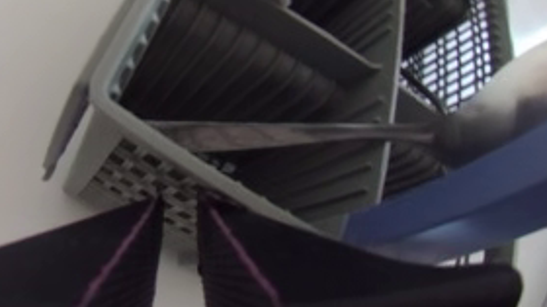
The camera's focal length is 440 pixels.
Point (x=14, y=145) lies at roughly 17 centimeters from the camera.
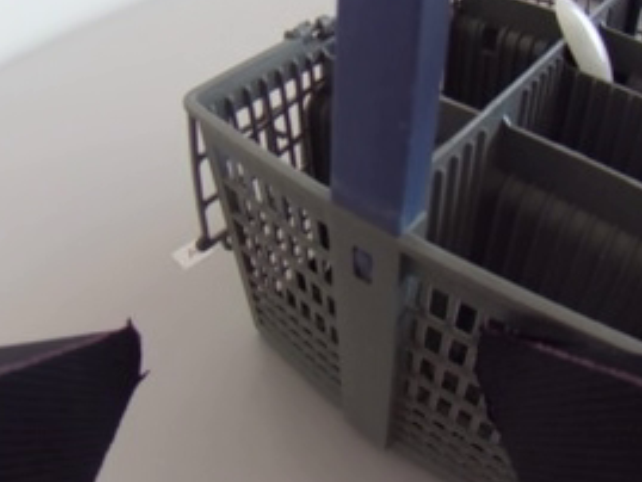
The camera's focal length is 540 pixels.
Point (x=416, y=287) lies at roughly 12 centimeters from the camera.
